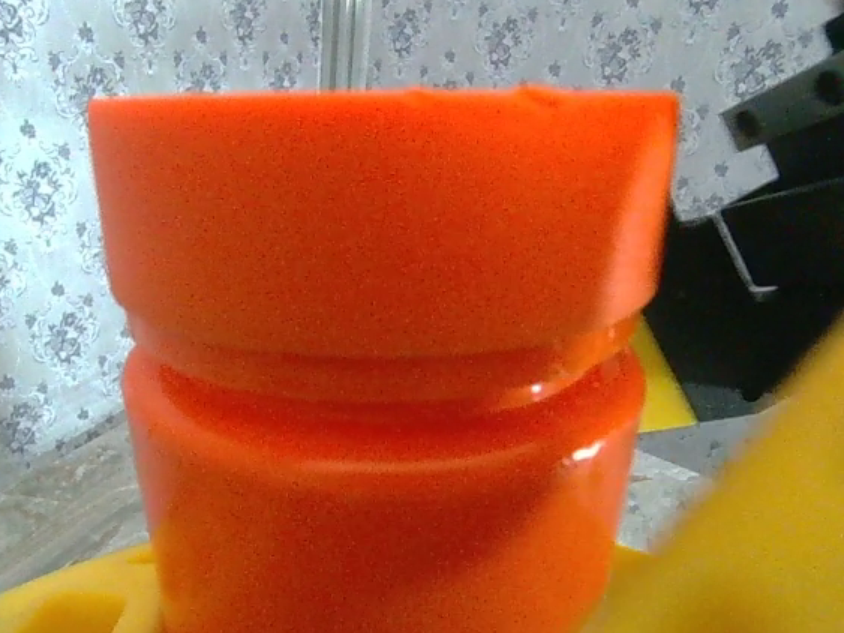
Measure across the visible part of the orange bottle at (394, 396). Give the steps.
True size ≈ 4.9 cm
Opposite edges: (127, 403), (644, 390)
Apparent size = sqrt((644 - 127)^2 + (403 - 390)^2) = 517 px
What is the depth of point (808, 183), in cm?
10.9
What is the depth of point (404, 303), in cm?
4.2
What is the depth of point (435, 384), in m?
0.04
